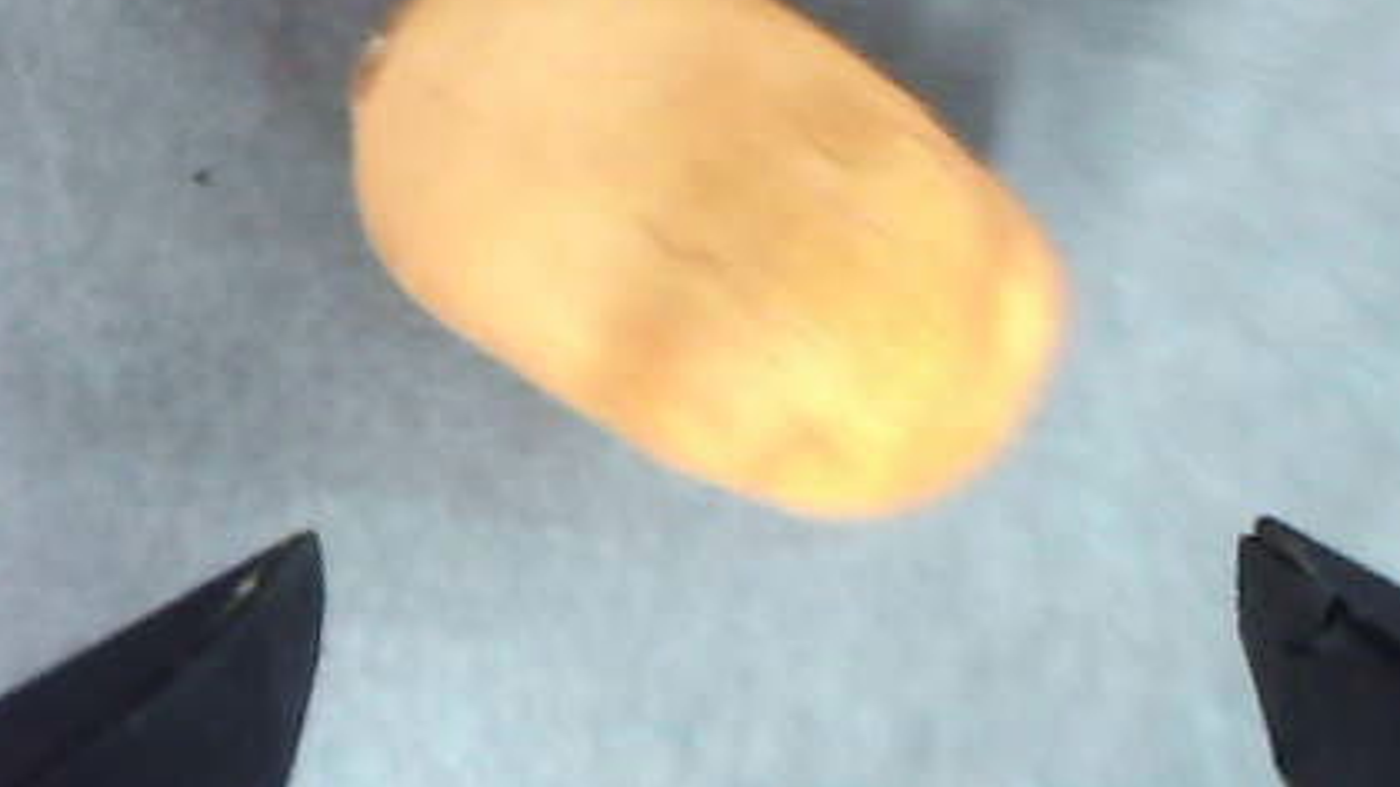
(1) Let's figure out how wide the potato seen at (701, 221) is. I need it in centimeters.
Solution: approximately 5.3 cm
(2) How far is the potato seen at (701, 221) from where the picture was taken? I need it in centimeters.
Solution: approximately 16.8 cm
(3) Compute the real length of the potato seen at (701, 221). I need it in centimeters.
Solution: approximately 9.2 cm
